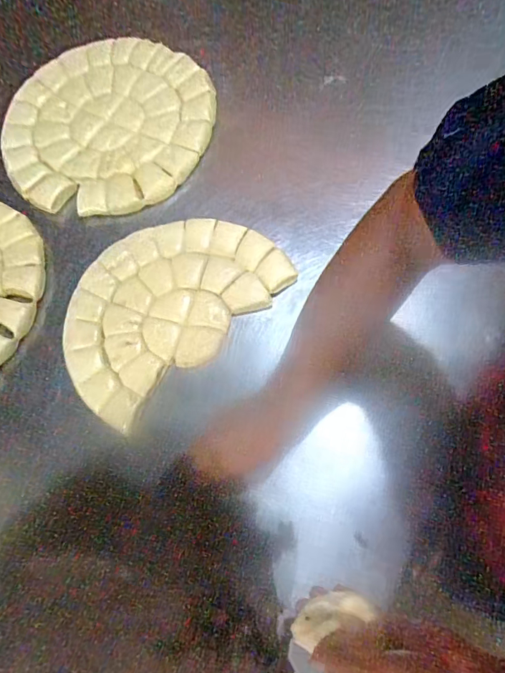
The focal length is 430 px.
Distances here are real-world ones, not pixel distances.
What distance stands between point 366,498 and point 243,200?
0.46 m

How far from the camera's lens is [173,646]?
17.45 inches

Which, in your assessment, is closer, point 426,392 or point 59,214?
point 426,392

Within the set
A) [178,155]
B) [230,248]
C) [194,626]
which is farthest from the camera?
[178,155]

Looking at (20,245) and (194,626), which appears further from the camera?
(20,245)

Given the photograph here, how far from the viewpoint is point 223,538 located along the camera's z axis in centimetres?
51.5

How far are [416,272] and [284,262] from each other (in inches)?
8.14

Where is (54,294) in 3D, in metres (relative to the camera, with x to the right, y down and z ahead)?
(-0.281, -0.056, 0.640)

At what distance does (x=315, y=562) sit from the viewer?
50.1 cm

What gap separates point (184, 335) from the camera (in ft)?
1.96

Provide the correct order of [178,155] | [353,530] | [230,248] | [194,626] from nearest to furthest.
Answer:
[194,626] < [353,530] < [230,248] < [178,155]

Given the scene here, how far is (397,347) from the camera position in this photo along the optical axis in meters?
0.50

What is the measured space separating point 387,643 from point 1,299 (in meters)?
0.63

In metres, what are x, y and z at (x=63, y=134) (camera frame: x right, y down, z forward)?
(-0.291, -0.307, 0.722)

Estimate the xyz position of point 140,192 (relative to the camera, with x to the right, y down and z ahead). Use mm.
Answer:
(-165, -211, 680)

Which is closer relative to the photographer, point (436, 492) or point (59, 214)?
point (436, 492)

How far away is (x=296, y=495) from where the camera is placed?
20.92 inches

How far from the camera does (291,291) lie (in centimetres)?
60.5

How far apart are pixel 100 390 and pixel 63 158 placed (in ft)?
1.23

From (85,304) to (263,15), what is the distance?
43.2 centimetres

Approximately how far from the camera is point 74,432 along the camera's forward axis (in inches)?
22.22

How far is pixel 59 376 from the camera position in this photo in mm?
595

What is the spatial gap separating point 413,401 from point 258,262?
0.28m
